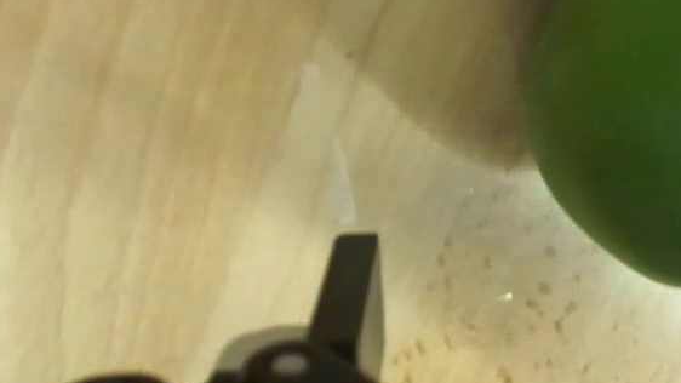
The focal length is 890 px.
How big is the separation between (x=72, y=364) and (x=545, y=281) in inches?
3.97

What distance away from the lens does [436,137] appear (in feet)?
0.605

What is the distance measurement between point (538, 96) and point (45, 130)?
0.288 ft

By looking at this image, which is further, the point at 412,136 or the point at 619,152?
the point at 412,136

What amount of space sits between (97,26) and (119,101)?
13mm

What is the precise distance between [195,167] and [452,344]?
2.73 inches

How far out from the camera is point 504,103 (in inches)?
7.31

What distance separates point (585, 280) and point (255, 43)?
0.305ft

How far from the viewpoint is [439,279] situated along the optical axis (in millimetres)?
194

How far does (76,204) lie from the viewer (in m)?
0.174

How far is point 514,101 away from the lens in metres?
0.186

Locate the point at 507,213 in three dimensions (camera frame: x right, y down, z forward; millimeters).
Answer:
(37, 5, 193)

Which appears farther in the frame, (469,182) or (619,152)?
(469,182)

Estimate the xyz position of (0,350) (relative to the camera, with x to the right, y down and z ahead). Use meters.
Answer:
(-0.062, 0.030, 0.179)

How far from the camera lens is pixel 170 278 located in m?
0.181

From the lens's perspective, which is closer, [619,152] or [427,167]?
[619,152]

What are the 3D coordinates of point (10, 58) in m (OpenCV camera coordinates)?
(-0.055, -0.022, 0.165)

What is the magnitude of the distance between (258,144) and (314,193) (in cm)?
1.5

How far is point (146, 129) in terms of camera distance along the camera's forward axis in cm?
17.3

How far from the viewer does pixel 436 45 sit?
179 mm

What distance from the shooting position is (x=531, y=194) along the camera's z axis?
0.194m
